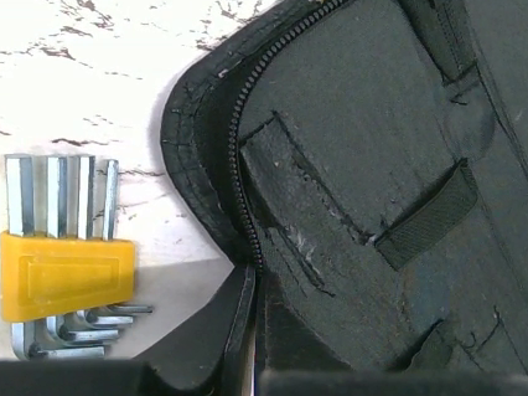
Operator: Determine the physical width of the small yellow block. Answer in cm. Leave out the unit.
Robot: 2.0
